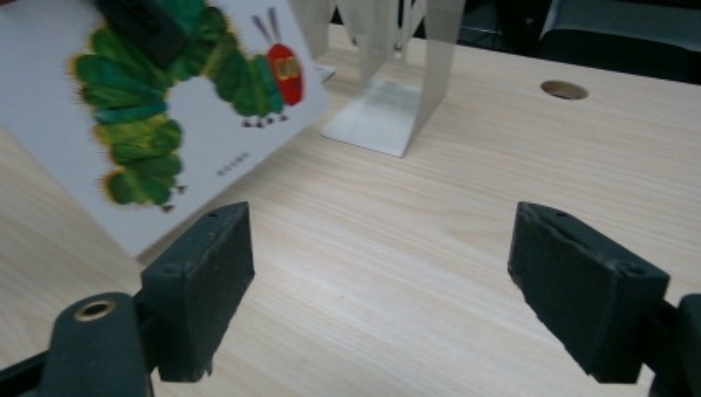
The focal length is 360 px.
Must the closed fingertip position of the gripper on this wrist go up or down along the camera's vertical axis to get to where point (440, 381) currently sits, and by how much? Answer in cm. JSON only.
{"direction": "down", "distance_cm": 8.0}

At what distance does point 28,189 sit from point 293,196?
8.37 inches

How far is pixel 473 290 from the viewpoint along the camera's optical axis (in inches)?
8.24

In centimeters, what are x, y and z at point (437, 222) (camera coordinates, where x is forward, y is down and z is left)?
(25.0, 1.6, -6.1)

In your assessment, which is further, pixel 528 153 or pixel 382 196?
pixel 528 153

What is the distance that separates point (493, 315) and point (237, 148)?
7.47 inches

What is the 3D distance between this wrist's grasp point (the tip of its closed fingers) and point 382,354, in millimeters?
100

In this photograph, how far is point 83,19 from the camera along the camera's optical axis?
0.177 meters

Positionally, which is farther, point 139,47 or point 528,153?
point 528,153

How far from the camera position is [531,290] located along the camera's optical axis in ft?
0.290

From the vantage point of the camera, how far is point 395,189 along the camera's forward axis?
0.904 ft

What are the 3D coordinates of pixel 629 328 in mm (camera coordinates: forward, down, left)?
(66, 24, -52)

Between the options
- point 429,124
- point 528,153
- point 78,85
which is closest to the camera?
point 78,85

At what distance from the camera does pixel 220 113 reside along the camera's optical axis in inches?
9.13

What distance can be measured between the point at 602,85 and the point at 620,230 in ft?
0.809

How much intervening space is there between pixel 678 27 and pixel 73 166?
1.855 m

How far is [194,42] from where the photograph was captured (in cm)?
21.4

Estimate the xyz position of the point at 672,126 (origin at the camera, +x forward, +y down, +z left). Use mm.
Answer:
(343, -70, -311)

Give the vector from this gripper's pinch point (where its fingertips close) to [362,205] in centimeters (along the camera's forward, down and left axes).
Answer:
(15.0, -0.4, -0.1)

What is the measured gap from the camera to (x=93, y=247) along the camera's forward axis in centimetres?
23.8

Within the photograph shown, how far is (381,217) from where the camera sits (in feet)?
0.833

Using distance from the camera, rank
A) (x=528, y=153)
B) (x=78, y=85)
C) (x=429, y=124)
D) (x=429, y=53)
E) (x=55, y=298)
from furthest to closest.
(x=429, y=124), (x=528, y=153), (x=429, y=53), (x=55, y=298), (x=78, y=85)

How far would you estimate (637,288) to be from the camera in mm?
63

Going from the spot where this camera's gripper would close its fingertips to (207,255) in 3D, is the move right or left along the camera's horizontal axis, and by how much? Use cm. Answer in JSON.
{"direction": "left", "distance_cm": 3.8}

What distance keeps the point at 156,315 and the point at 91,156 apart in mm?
165

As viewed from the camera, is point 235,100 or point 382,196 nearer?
point 235,100

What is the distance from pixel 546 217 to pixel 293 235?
0.180 meters
